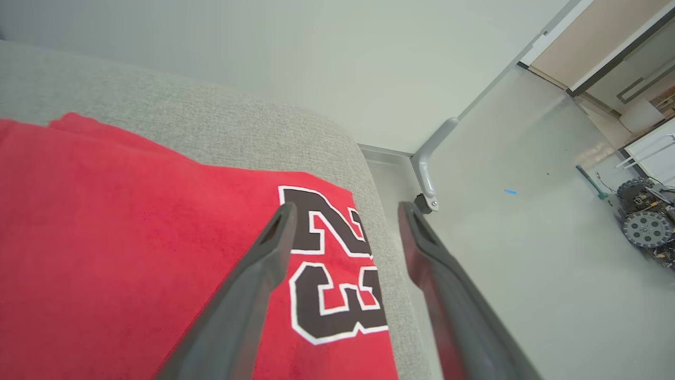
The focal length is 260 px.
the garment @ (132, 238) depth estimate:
114 millimetres
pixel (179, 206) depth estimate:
131 millimetres
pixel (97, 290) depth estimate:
98 millimetres
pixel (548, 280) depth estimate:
1020 millimetres
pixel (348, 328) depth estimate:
144 millimetres
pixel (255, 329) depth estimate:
68 millimetres
